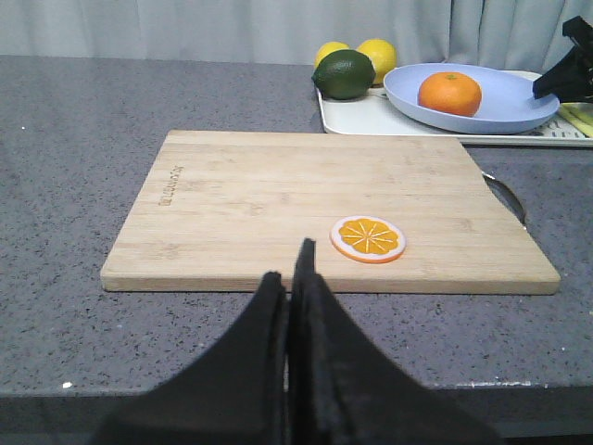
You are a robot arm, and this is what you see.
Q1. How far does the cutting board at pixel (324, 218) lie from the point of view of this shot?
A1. 38.0 cm

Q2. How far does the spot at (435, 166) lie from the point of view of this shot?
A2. 46.3 cm

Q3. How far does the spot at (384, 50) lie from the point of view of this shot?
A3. 68.0 cm

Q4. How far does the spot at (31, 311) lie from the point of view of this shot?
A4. 30.5 cm

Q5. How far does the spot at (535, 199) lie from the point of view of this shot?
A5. 45.0 cm

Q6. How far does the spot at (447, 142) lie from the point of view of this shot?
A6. 51.3 cm

